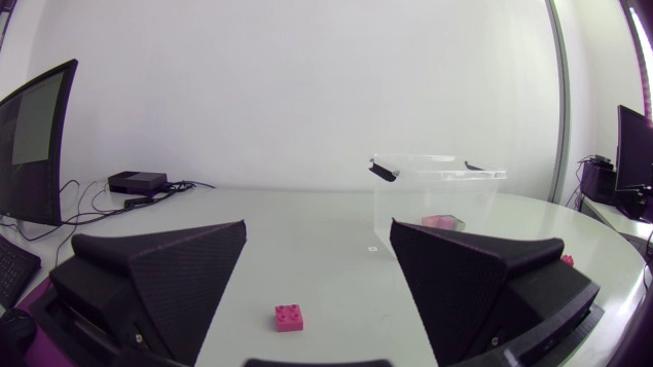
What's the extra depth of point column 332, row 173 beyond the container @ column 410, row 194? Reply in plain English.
That's about 42.9 centimetres.

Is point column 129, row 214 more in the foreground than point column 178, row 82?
yes

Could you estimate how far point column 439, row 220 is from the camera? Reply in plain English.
39.9 centimetres from the camera.

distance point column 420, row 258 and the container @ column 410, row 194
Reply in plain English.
It's about 32.0 centimetres.

